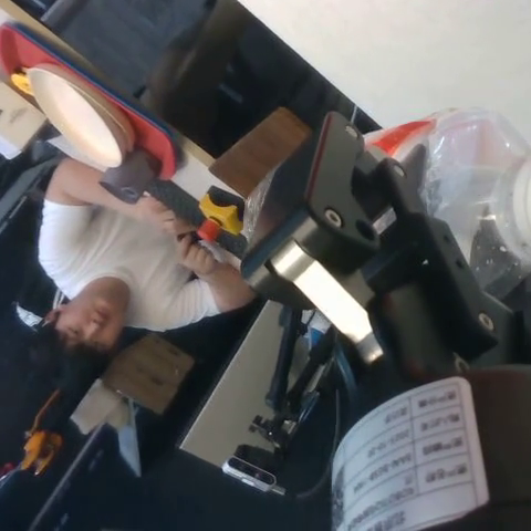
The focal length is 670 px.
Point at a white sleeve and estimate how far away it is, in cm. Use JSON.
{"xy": [64, 221], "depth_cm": 185.9}
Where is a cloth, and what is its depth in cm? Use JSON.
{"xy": [90, 243], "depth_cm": 191.9}
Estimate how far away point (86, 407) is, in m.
3.458
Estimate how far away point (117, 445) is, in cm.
394.8
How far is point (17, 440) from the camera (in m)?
3.368
